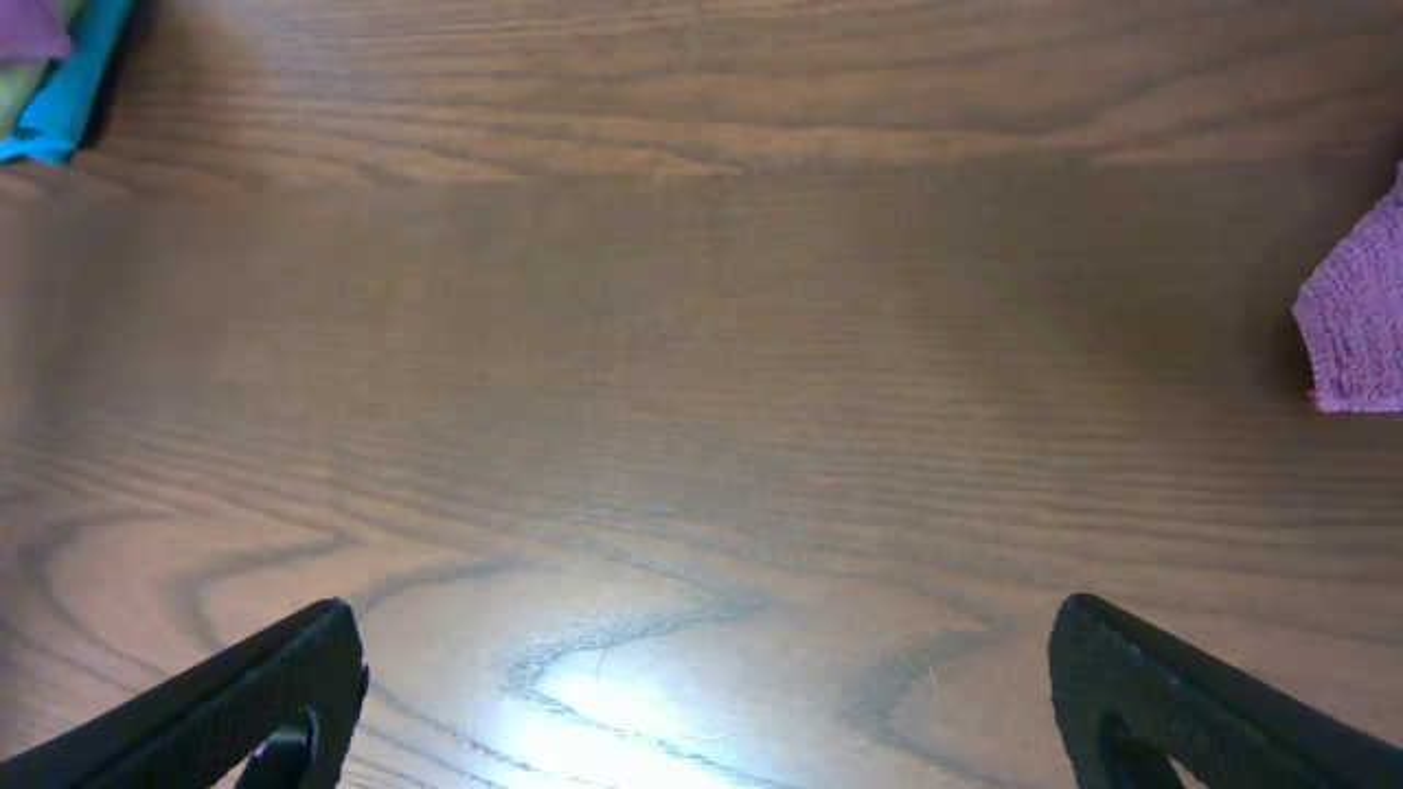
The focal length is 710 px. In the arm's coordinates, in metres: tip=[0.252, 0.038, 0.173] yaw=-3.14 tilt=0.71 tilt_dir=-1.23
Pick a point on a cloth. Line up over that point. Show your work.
Cloth: pixel (1347, 310)
Where the gripper would land: (830, 594)
Error right in the picture ~ 0.172 m
Error up in the picture ~ 0.094 m
Picture right, in the arm's axes = (cos(yaw), sin(yaw)) = (cos(-3.14), sin(-3.14)) = (-1.000, -0.002)
Picture up, in the arm's axes = (-sin(yaw), cos(yaw)) = (0.002, -1.000)
Move = error right * picture right + error up * picture up = 0.172 * (-1.000, -0.002) + 0.094 * (0.002, -1.000) = (-0.172, -0.094) m
Goal = tip + move = (0.252, 0.038) + (-0.172, -0.094) = (0.080, -0.056) m
Length of the move = sqrt((-0.172)**2 + (-0.094)**2) = 0.196 m
Lined up before moving (within 0.02 m)? 0.196 >= 0.02, so no
